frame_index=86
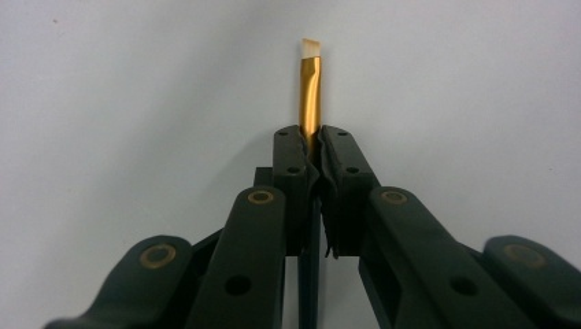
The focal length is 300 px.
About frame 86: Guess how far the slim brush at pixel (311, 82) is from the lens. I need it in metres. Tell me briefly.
Approximately 0.104 meters.
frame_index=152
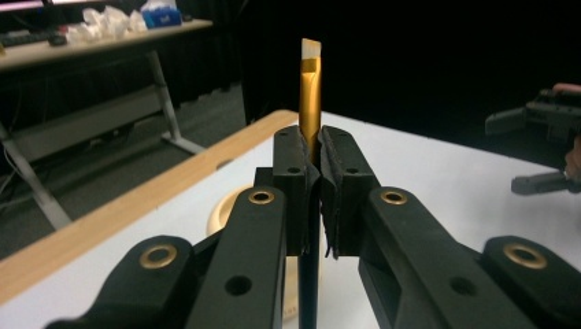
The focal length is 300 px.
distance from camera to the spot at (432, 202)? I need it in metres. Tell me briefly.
Somewhere near 0.407 meters.
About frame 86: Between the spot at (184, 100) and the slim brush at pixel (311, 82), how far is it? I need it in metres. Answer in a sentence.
That's roughly 0.046 meters.
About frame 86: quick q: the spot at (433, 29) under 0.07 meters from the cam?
No
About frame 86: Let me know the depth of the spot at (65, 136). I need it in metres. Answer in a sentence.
I'd estimate 0.109 meters.
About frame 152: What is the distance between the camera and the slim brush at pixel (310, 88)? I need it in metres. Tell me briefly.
Approximately 0.106 meters.
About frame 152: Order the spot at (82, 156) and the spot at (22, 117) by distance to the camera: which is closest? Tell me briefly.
The spot at (22, 117).
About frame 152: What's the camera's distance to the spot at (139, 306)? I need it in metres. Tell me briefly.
0.047 meters or so.
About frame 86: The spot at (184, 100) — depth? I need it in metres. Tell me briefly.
Roughly 0.107 meters from the viewpoint.
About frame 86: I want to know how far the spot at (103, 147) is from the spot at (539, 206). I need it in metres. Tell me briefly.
Approximately 0.162 meters.
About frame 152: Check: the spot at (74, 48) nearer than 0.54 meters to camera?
No
